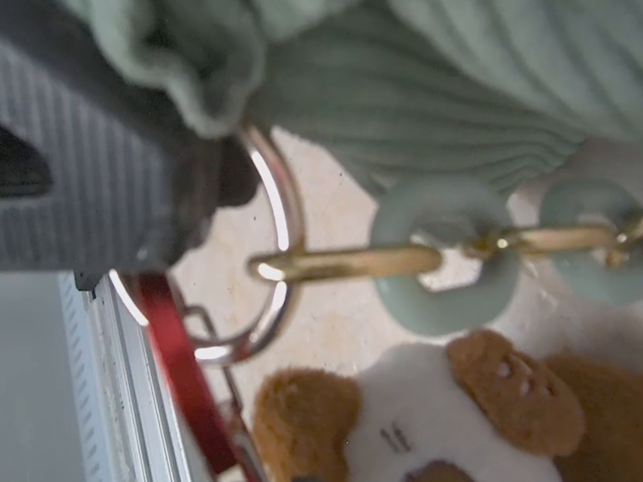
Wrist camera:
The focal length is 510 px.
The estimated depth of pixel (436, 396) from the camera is 0.116 m.
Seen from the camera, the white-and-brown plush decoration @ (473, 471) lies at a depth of 0.109 m.
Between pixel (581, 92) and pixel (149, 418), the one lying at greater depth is pixel (149, 418).
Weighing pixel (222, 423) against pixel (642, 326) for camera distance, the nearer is pixel (222, 423).
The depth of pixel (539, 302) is 0.147 m.
